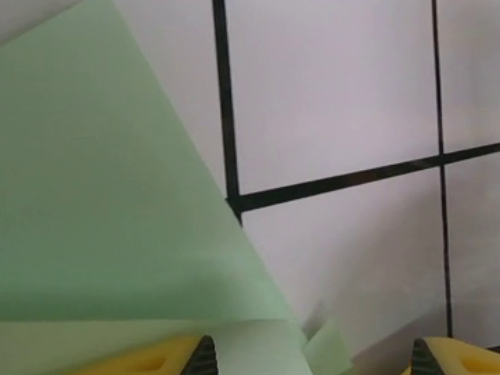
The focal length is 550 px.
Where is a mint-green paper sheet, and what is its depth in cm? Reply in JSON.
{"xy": [42, 190], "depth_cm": 9.3}
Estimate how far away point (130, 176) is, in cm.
10.5
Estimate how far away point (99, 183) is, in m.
0.100
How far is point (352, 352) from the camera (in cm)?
15.9
